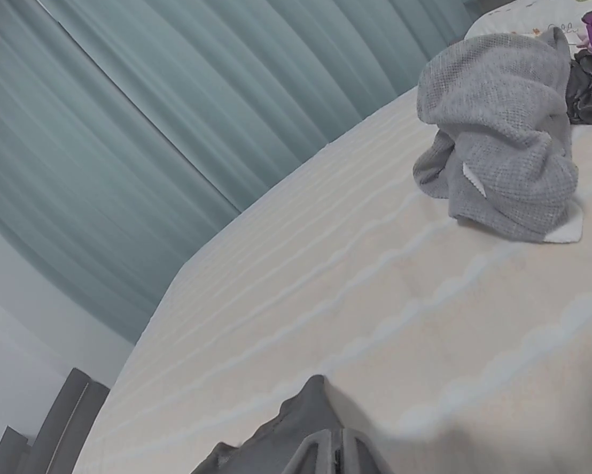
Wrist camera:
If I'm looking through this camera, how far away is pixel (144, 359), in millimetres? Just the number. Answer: 666
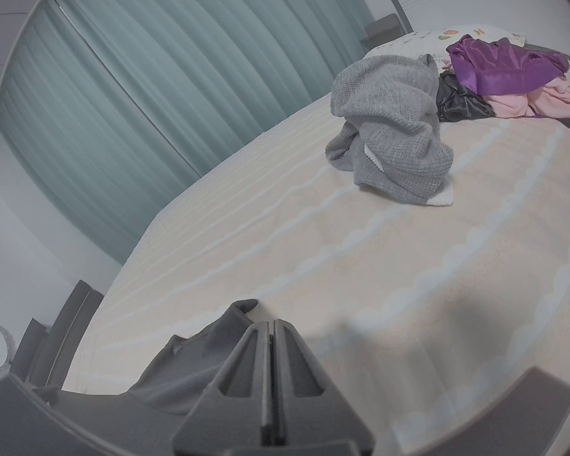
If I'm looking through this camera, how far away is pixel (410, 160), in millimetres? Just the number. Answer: 141
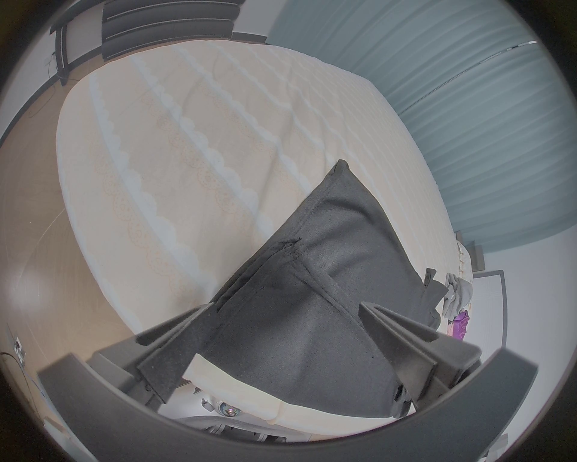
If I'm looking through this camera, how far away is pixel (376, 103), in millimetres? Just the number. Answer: 547
